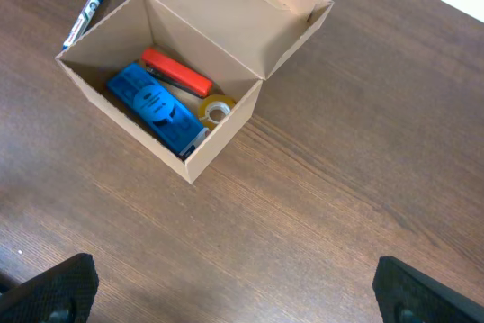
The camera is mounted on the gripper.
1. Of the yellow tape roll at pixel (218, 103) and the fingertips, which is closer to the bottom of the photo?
The fingertips.
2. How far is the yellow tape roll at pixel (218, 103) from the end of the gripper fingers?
About 13.5 in.
